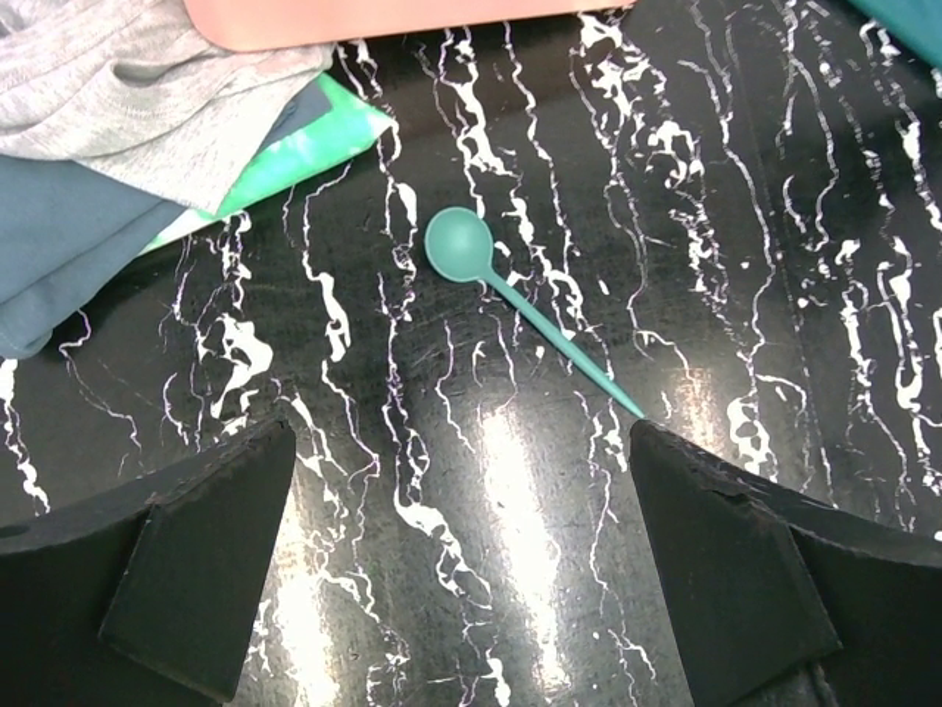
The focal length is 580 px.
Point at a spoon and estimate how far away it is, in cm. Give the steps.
Position in the image: (459, 242)
Endpoints: (433, 219), (608, 394)
Apparent span = sqrt((608 - 433)^2 + (394 - 219)^2) = 247 px
Real span: about 15.2 cm
Depth = focal length * real span / apparent span = 580 * 15.2 / 247 = 35.7 cm
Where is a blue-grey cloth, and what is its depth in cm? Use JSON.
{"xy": [74, 224], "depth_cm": 28.3}
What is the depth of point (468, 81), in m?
0.364
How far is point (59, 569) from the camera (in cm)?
6.2
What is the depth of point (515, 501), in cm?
34.6
